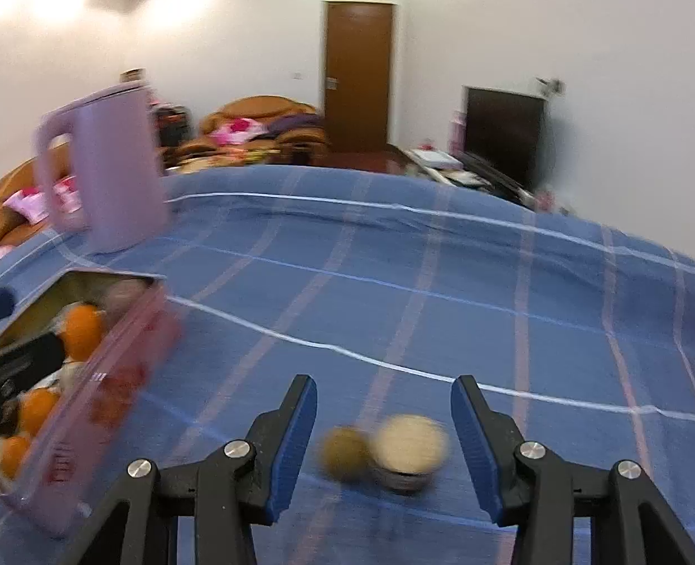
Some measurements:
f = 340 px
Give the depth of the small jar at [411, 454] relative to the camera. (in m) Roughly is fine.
0.14m
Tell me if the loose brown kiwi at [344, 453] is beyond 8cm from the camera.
Yes
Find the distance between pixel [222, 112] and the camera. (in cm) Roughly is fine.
337cm
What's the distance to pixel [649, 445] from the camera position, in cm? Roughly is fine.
13cm
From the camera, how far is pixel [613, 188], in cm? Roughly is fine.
96cm
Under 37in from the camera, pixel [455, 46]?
No
